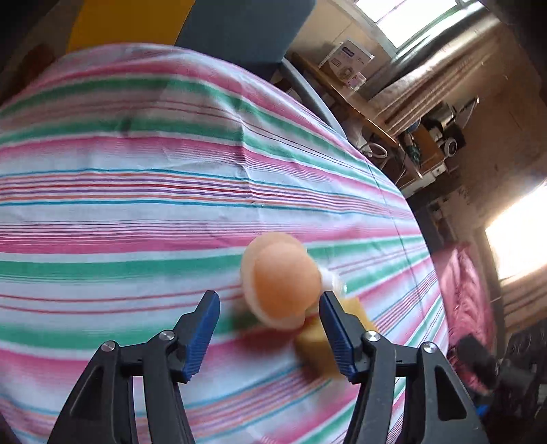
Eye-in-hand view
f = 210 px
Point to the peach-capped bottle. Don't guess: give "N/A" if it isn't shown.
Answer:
(x=280, y=280)
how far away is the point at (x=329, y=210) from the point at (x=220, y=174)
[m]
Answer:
About 0.143 metres.
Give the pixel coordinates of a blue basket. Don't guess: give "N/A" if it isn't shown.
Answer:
N/A
